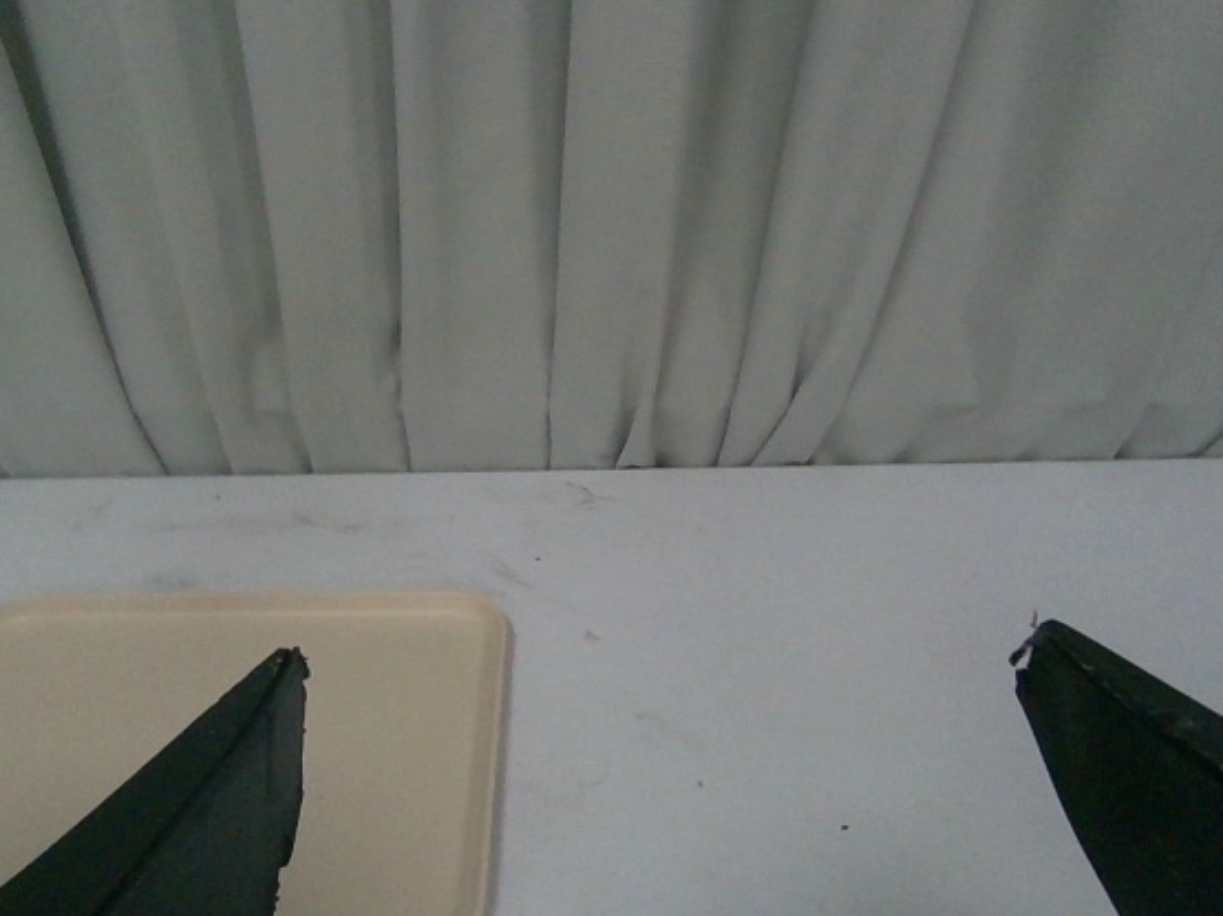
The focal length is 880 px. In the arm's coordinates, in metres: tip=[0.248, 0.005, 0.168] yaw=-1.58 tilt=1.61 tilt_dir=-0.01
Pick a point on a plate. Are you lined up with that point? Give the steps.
Plate: at (411, 758)
Spot straight below the gripper: below the picture
Gap right in the picture ≈ -0.082 m
Gap up in the picture ≈ 0.219 m
Picture right, in the arm's axes = (cos(yaw), sin(yaw)) = (cos(-1.58), sin(-1.58)) = (-0.009, -1.000)
Picture up, in the arm's axes = (-sin(yaw), cos(yaw)) = (1.000, -0.009)
Move = gap right · picture right + gap up · picture up = -0.082 · (-0.009, -1.000) + 0.219 · (1.000, -0.009) = (0.220, 0.080) m
Goal = tip + move = (0.248, 0.005) + (0.220, 0.080) = (0.468, 0.085) m
Length of the move = √(0.220² + 0.080²) = 0.234 m
Lined up (within 0.02 m)? 0.234 ≥ 0.02, so no
